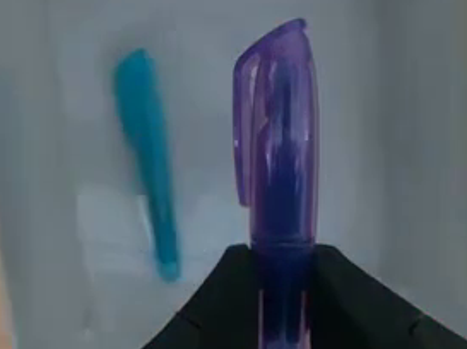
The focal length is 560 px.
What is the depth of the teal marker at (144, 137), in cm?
22.0
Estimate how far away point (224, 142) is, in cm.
21.9
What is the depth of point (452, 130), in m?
0.20
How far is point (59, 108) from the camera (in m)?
0.21
